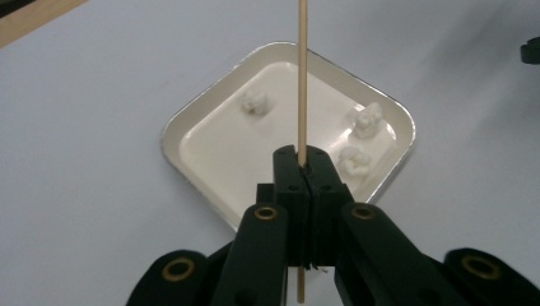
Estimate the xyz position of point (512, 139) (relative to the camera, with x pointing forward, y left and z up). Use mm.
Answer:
(212, -187, 11)

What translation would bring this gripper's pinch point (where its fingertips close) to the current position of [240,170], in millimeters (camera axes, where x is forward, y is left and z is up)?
(96, 32, -5)

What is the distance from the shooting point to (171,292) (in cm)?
5.1

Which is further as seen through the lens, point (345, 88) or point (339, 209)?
point (345, 88)

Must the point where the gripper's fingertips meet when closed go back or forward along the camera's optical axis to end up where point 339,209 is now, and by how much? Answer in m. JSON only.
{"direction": "back", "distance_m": 0.037}

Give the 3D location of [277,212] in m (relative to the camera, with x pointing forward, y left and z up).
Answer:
(0.072, -0.002, -0.015)

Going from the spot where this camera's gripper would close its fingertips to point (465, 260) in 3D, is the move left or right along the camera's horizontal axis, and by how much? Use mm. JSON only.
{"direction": "right", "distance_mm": 31}

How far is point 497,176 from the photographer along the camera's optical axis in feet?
0.652

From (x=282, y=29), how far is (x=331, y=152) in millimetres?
148

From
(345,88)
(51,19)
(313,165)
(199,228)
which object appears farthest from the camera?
(51,19)

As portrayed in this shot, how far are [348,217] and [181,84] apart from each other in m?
0.226

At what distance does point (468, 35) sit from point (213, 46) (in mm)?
250

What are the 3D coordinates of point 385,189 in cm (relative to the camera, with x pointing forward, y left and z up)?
(19.9, -8.3, -2.6)

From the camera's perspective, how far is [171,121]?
212 millimetres

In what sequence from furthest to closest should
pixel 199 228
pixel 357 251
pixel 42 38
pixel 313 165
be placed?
pixel 42 38, pixel 199 228, pixel 313 165, pixel 357 251

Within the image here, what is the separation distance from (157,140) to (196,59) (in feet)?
0.308

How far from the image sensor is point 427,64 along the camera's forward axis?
0.252 m

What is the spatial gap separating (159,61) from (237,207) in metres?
0.170

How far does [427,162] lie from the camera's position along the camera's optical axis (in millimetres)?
207

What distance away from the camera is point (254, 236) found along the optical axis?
6.3 centimetres

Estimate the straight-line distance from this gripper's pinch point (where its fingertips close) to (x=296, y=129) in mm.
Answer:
114

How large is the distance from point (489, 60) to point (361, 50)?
0.115 m

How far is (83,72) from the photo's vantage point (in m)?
0.268

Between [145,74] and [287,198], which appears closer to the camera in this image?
[287,198]

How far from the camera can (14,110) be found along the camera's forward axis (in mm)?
249

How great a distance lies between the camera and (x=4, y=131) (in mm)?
238

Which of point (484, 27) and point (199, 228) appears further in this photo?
point (484, 27)
